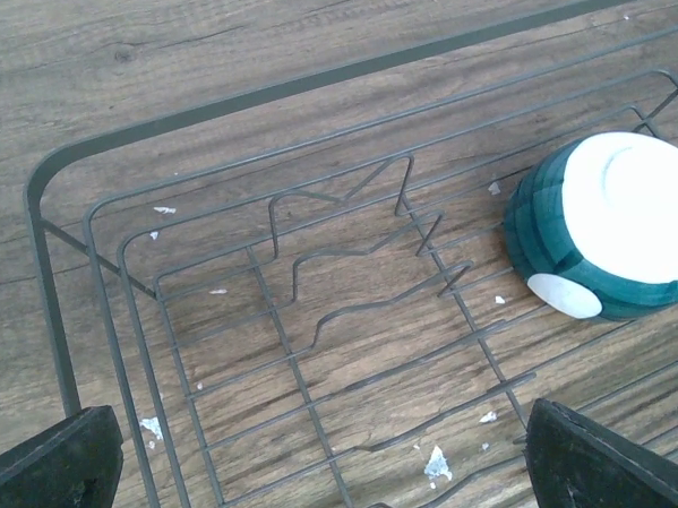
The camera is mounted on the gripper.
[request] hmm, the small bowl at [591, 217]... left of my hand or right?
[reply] Should be right.
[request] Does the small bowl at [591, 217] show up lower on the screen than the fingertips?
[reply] No.
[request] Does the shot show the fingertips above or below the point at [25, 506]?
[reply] The fingertips appear above the point at [25, 506] in the shot.
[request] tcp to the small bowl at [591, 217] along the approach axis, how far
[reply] Close to 14.9 cm.
